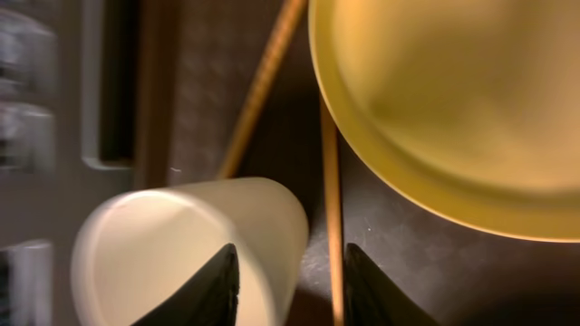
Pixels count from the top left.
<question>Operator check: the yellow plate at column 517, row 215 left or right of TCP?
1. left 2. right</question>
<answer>2.</answer>
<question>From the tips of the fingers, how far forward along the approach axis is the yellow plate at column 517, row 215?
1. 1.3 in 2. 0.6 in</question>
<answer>1.</answer>
